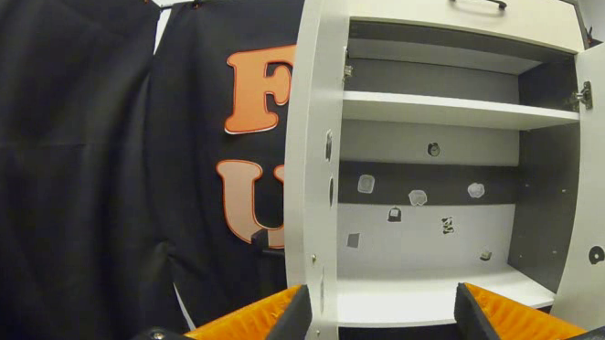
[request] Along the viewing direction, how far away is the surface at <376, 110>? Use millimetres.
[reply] 261 mm.
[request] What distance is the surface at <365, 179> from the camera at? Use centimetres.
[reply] 33.3 cm.
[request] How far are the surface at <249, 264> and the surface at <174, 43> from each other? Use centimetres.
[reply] 45.2 cm.
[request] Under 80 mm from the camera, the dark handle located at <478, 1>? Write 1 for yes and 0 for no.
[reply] 0
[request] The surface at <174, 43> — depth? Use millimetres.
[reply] 456 mm.
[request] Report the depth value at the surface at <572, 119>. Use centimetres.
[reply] 18.5 cm.
